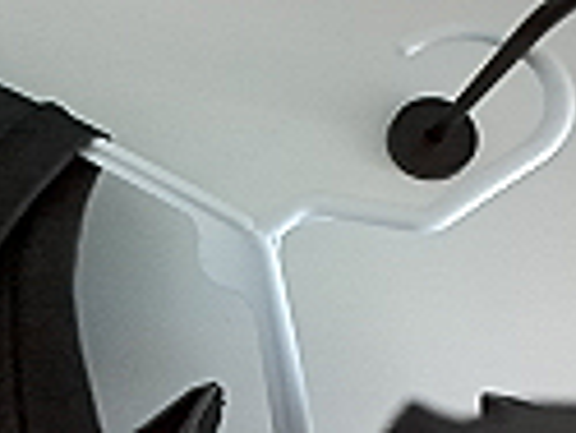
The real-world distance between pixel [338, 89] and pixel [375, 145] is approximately 3.3 cm.
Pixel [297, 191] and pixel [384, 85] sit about 6.9 cm from each other.
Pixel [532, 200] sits 19.8 cm from the camera.
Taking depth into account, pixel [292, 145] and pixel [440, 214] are 7.4 cm apart.
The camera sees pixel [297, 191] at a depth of 19.1 cm.
